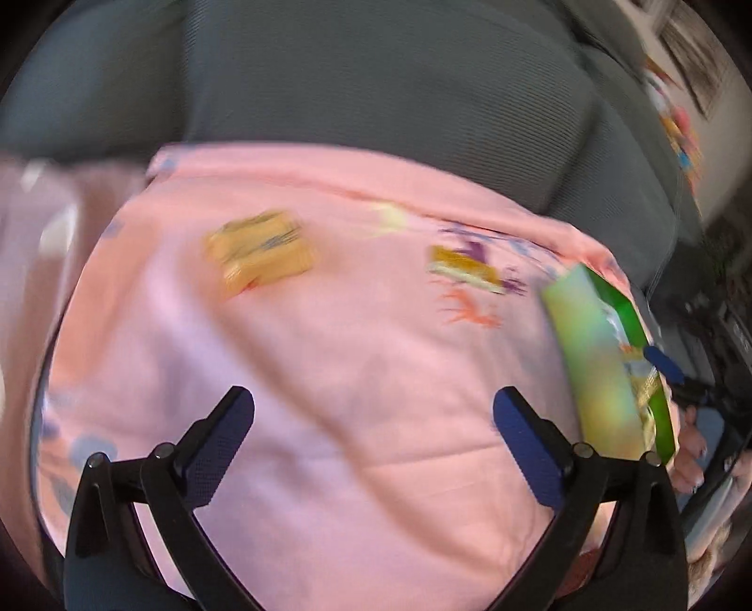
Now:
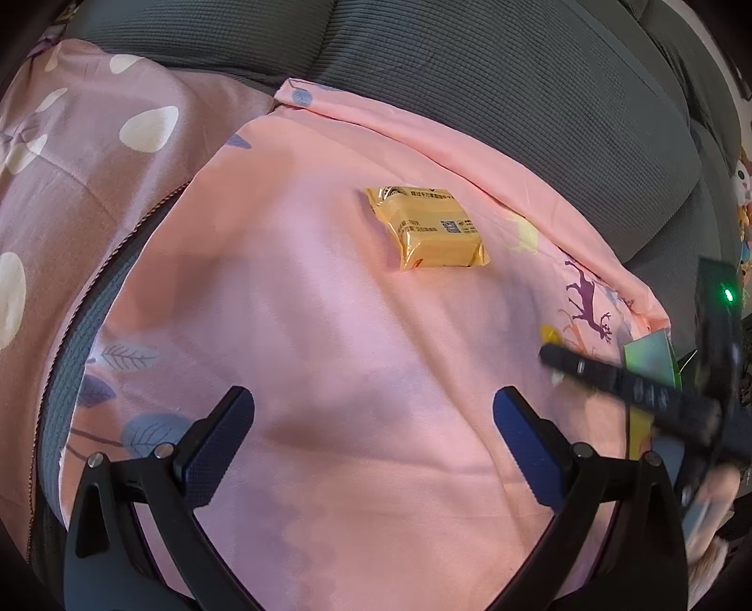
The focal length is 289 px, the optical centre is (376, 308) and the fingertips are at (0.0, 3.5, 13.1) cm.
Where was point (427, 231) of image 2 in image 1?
[246, 255]
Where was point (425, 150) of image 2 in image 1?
[273, 177]
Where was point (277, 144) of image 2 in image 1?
[142, 219]
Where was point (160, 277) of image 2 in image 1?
[76, 344]
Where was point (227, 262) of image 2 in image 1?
[116, 322]
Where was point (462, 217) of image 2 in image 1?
[285, 230]
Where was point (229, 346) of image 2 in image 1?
[123, 383]
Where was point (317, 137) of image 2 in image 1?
[177, 200]
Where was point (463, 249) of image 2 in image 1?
[292, 257]
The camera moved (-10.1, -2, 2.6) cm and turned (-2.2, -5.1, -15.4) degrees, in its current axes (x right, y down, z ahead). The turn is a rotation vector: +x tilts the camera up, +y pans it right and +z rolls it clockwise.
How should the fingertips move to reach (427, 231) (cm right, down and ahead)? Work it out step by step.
In image 1: (246, 255)
Lens distortion: too large to triangulate
Estimated depth: about 18.7 cm
Right of the camera: about 3.4 cm
Down from the camera: about -5.2 cm
From the fingertips = (right, down, depth) - fingertips = (3.4, -5.2, 18.7) - (0.0, 3.5, 13.1) = (3.4, -8.7, 5.6) cm
Between the fingers? no
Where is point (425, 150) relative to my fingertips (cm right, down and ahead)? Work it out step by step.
In image 1: (273, 177)
Lens distortion: too large to triangulate
Estimated depth: about 28.3 cm
Right of the camera: about 5.4 cm
Down from the camera: about -17.5 cm
From the fingertips = (right, down, depth) - fingertips = (5.4, -17.5, 28.3) - (0.0, 3.5, 13.1) = (5.4, -21.0, 15.2) cm
Between the fingers? no
